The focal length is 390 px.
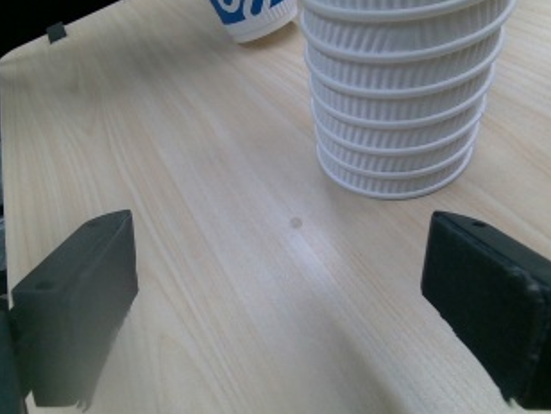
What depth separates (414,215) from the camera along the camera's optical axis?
0.186 m

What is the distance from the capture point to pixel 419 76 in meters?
0.143

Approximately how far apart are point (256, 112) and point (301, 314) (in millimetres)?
144

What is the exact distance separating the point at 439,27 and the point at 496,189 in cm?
9.0

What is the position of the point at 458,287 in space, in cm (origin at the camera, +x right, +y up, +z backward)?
(4.0, -1.8, -8.9)

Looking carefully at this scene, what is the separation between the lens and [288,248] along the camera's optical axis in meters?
0.187

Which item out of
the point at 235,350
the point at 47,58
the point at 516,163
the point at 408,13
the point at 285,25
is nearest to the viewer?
the point at 408,13

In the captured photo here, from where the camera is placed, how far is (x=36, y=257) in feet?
0.688

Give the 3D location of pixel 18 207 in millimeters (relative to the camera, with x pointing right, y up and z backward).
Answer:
(-167, 0, -240)

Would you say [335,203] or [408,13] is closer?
[408,13]

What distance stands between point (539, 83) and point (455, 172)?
87 millimetres

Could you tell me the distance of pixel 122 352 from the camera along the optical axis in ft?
0.547

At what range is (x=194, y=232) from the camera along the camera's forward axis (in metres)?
0.202

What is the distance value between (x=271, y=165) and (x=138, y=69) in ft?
0.598

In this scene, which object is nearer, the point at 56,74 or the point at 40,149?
the point at 40,149

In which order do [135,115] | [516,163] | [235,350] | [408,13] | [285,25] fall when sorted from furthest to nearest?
[285,25], [135,115], [516,163], [235,350], [408,13]

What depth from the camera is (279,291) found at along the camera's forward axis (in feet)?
0.568

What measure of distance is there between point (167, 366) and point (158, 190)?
10.5 centimetres

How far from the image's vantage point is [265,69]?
28.9 centimetres

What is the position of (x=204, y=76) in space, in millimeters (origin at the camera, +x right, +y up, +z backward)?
(-55, 102, -300)

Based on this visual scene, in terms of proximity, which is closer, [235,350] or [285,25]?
[235,350]

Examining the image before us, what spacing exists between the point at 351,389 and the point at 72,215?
0.182m

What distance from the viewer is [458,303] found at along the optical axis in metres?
0.090
